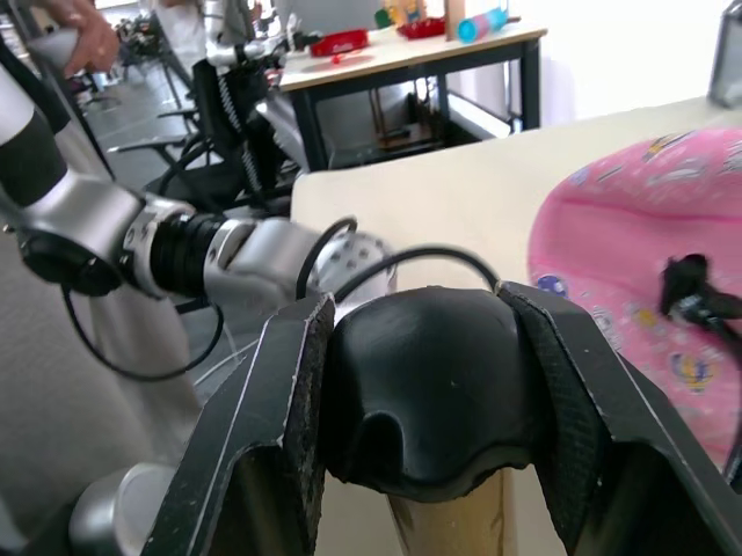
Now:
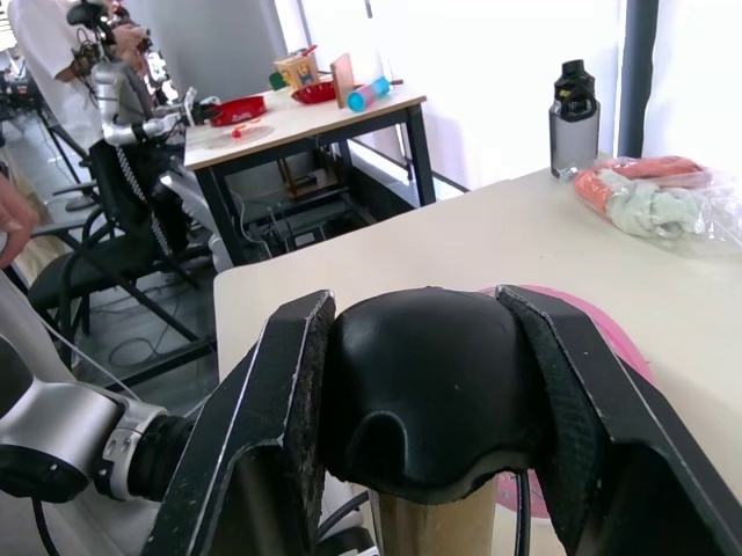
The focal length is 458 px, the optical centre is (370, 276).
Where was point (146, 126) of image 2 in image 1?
[247, 48]
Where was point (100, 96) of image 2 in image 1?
[207, 13]
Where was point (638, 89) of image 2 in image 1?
out of view
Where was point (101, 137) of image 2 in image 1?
[204, 56]
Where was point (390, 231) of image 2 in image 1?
[494, 150]
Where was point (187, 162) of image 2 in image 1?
[282, 84]
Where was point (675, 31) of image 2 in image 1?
out of view
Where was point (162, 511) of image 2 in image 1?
on the gripper
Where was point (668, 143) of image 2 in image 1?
out of view
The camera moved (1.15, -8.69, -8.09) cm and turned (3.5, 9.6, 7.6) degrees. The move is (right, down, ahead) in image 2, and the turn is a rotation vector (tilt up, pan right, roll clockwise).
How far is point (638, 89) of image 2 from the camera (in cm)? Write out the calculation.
Match in image 1: out of view, so can't triangulate
Depth ~ 87.5 cm
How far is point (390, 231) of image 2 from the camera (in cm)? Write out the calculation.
Match in image 1: (494, 150)
Lens distortion: small
Without the rotation = (494, 150) rotated by (-3.5, -9.6, -7.6) degrees = (398, 173)
Shift in y = 173 - 231 = -58 px
Pixels from centre = 173 - 276 = -103 px
Depth = (focal length * move down - pixels from centre * move ahead) / shift = (458 * (-8.69) - (-103) * (-8.09)) / (-58) = (-3980.02 - 833.27) / (-58) = -4813.29 / (-58) = 83.0 cm
